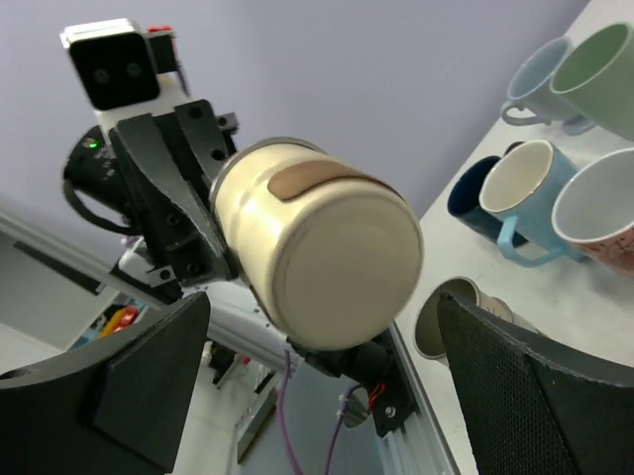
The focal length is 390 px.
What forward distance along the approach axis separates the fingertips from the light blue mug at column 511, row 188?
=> ~0.213m
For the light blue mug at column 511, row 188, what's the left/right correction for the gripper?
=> 0.190m to the right
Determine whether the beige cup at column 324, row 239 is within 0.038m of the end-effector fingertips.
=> yes
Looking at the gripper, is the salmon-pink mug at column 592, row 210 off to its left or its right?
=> right
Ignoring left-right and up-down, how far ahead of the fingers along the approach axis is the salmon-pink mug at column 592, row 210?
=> ~0.140m
